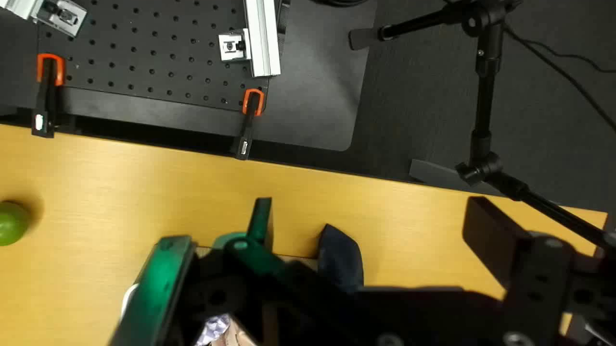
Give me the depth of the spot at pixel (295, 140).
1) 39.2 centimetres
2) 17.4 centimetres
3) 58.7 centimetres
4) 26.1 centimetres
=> 3) 58.7 centimetres
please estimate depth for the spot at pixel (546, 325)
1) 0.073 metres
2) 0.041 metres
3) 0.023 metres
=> 1) 0.073 metres
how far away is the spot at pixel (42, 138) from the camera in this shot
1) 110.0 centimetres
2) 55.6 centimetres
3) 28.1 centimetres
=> 2) 55.6 centimetres
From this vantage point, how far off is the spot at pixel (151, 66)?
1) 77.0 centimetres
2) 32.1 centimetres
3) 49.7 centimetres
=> 3) 49.7 centimetres
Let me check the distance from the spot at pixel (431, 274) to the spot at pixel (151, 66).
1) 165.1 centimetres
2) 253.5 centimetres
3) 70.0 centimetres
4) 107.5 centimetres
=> 3) 70.0 centimetres
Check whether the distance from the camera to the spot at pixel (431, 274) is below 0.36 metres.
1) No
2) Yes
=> 1) No
